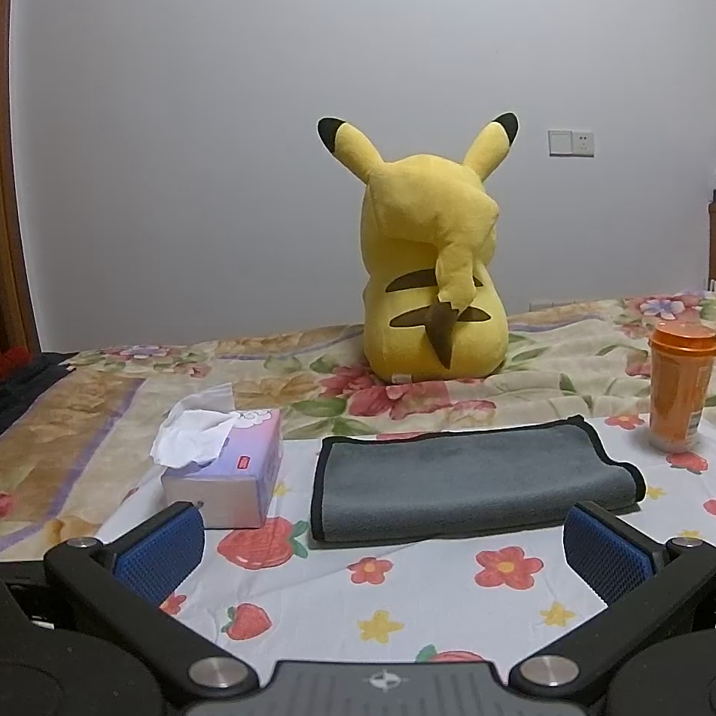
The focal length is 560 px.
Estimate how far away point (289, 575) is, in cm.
41.8
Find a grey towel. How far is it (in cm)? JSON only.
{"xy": [467, 482], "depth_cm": 51.8}
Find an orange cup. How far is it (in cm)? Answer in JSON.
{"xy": [685, 350], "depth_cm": 52.3}
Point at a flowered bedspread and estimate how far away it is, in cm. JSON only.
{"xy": [58, 473], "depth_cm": 58.5}
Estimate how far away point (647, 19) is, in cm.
158.3
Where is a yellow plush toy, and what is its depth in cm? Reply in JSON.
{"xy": [434, 309], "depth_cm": 80.8}
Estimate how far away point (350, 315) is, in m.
1.88
